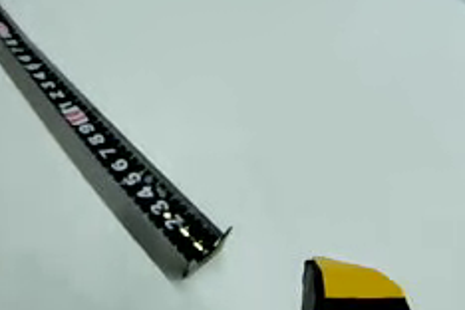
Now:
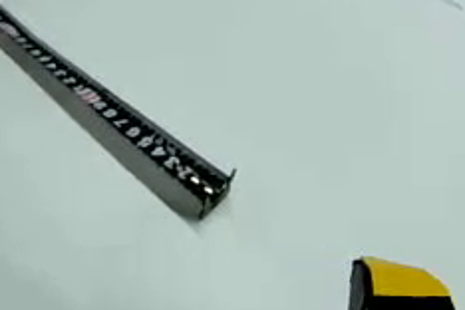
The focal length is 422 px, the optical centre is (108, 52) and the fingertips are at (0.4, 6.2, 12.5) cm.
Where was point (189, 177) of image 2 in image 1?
[178, 228]
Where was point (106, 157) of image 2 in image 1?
[87, 187]
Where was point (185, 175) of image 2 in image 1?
[174, 225]
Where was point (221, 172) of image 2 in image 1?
[216, 227]
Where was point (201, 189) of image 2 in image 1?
[190, 244]
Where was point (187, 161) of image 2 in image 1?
[178, 209]
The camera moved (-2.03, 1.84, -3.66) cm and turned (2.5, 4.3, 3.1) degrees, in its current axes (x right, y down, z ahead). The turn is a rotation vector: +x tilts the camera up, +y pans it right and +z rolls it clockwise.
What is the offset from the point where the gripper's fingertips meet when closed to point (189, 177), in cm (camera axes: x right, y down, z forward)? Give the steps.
Match in image 1: (178, 228)
Lens distortion: large, but it mostly cancels out here
Corrected for the turn = (178, 228) rotated by (-2.5, -4.3, -3.1) degrees = (157, 245)
Disparity in y = 245 − 177 = 68 px
Pixels from centre = 245 − 52 = 193 px
Depth = (focal length × move down − pixels from centre × move ahead) ÷ disparity = (422 × 1.84 − 193 × (-3.66)) ÷ 68 = (776.48 − (-706.38)) ÷ 68 = 1482.86 ÷ 68 = 21.8 cm
Right of the camera ≈ 4.4 cm
Down from the camera ≈ 6.8 cm
From the fingertips = (right, down, depth) − fingertips = (4.4, 6.8, 21.8) − (0.4, 6.2, 12.5) = (4.0, 0.6, 9.3) cm
Is that point where the fingertips would close? no
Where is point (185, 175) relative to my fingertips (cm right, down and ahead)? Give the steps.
Match in image 1: (174, 225)
Lens distortion: large, but it mostly cancels out here
Corrected for the turn = (174, 225) rotated by (-2.5, -4.3, -3.1) degrees = (153, 242)
Disparity in y = 242 − 175 = 67 px
Pixels from centre = 242 − 52 = 190 px
Depth = (focal length × move down − pixels from centre × move ahead) ÷ disparity = (422 × 1.84 − 190 × (-3.66)) ÷ 67 = (776.48 − (-695.4)) ÷ 67 = 1471.88 ÷ 67 = 22.0 cm
Right of the camera ≈ 4.2 cm
Down from the camera ≈ 6.7 cm
From the fingertips = (right, down, depth) − fingertips = (4.2, 6.7, 22.0) − (0.4, 6.2, 12.5) = (3.8, 0.5, 9.5) cm
Is that point where the fingertips would close? no
